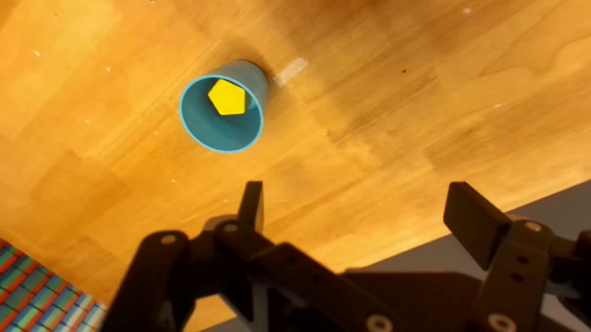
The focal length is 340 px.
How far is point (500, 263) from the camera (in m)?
0.09
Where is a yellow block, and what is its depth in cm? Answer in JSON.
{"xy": [226, 93], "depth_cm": 33.5}
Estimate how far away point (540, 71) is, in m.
0.34
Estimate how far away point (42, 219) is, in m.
0.54
